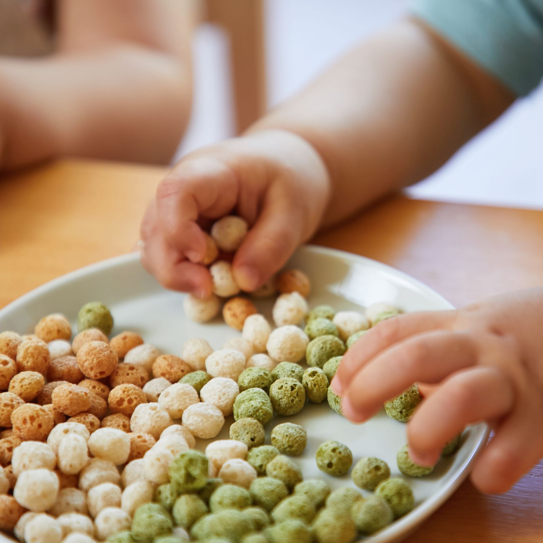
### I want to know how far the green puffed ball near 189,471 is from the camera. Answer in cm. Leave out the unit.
25

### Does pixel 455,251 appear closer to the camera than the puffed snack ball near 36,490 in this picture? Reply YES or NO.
NO

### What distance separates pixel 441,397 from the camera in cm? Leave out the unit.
23

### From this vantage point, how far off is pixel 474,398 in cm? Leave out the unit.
23

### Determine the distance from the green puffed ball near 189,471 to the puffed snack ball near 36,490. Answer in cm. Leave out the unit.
4

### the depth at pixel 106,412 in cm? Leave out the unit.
28

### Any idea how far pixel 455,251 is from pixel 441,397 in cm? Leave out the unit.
14

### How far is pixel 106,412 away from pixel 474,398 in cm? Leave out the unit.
11

